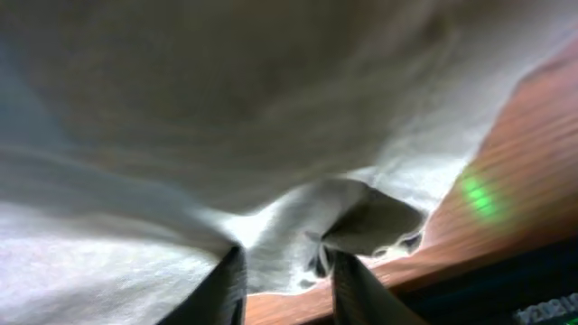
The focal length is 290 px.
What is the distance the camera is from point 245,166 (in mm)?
71

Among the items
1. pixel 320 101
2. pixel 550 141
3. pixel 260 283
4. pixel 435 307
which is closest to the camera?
pixel 320 101

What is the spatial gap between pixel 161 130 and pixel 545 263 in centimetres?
16.7

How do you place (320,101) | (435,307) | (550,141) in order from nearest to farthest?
(320,101) → (550,141) → (435,307)

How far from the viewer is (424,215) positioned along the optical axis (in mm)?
94

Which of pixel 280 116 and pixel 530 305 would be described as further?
pixel 530 305

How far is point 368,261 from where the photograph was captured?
0.113 meters

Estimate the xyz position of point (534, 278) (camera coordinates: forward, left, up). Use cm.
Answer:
(13.0, -11.1, -5.3)

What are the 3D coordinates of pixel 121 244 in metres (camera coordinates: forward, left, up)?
(0.082, 0.046, -0.023)

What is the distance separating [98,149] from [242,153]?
1.17 inches

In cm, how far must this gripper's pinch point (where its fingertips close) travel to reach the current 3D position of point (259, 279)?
1.6

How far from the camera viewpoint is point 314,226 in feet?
0.297

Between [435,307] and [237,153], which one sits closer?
[237,153]

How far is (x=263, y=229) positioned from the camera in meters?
0.088

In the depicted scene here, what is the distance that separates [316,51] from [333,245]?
0.205 feet

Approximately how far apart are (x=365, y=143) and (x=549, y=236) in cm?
11.3

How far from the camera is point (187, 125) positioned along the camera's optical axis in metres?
0.060

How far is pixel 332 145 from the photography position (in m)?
0.071

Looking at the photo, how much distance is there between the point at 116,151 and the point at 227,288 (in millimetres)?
39

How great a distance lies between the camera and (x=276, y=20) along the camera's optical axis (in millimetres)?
49

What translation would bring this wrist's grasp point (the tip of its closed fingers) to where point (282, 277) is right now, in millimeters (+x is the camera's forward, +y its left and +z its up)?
(11, 1, -7)

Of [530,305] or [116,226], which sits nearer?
[116,226]

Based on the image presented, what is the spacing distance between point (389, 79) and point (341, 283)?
0.176 ft

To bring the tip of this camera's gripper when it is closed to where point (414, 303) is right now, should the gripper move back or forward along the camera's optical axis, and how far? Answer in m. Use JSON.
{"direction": "forward", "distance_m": 0.048}

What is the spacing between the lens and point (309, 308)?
0.135m

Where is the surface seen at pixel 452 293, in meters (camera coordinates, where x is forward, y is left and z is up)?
(0.139, -0.079, -0.064)

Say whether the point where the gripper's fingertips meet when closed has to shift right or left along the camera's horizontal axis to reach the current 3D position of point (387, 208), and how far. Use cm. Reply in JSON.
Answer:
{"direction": "right", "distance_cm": 3.2}
